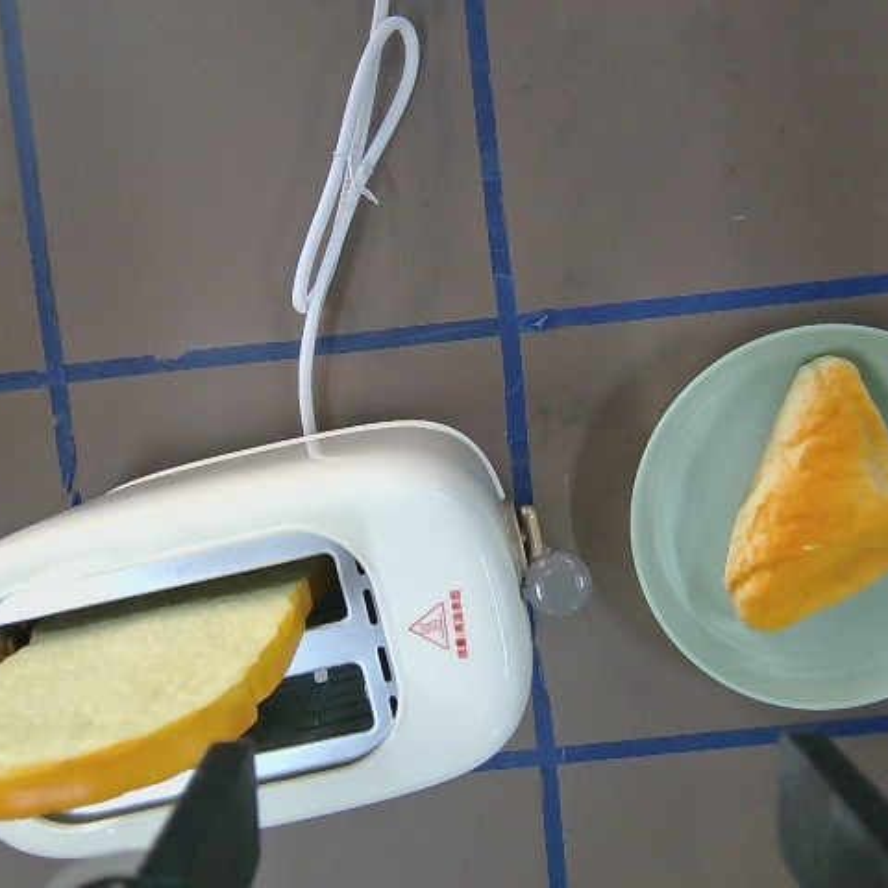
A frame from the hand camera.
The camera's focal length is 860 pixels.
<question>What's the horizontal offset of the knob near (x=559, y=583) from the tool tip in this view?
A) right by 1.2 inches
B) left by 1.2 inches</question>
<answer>A</answer>
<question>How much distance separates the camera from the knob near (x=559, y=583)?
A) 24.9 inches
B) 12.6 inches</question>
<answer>B</answer>
